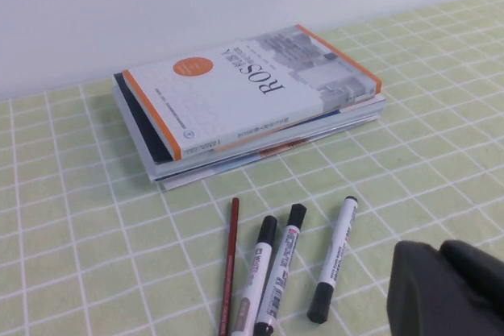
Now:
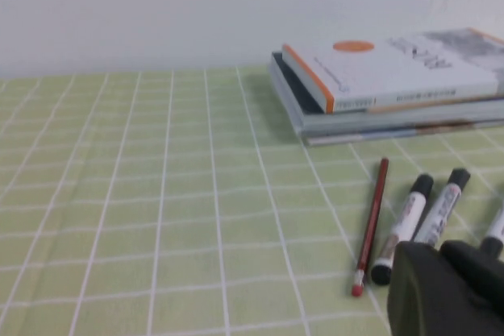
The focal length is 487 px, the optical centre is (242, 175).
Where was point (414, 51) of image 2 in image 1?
[249, 69]
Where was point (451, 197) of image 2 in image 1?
[291, 240]
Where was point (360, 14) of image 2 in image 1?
[196, 15]
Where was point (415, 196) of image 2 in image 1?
[262, 246]
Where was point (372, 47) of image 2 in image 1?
[211, 66]
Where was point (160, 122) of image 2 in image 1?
[7, 181]
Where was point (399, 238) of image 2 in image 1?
[251, 302]
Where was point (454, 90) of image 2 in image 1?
[287, 118]
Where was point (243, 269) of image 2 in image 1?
out of view
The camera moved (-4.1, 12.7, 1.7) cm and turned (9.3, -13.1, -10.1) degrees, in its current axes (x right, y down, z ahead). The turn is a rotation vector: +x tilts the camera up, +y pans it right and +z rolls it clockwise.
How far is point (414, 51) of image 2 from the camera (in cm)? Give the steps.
Same point in image 1: (249, 69)
Lens distortion: small
Without the rotation = (249, 69) rotated by (-9.3, 13.1, 10.1) degrees = (373, 160)
Shift in y = 160 − 51 = 109 px
Pixels from centre = 160 − 175 = -15 px
Depth = (focal length × move down − pixels from centre × move ahead) ÷ shift = (487 × 12.7 − (-15) × 1.7) ÷ 109 = (6184.9 − (-25.5)) ÷ 109 = 6210.4 ÷ 109 = 57.0 cm
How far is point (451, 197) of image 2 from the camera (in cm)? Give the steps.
Same point in image 1: (291, 240)
Lens distortion: small
Without the rotation = (291, 240) rotated by (-9.3, 13.1, 10.1) degrees = (391, 347)
Shift in y = 347 − 197 = 150 px
Pixels from centre = 347 − 175 = 172 px
Depth = (focal length × move down − pixels from centre × move ahead) ÷ shift = (487 × 12.7 − 172 × 1.7) ÷ 150 = (6184.9 − 292.4) ÷ 150 = 5892.5 ÷ 150 = 39.3 cm
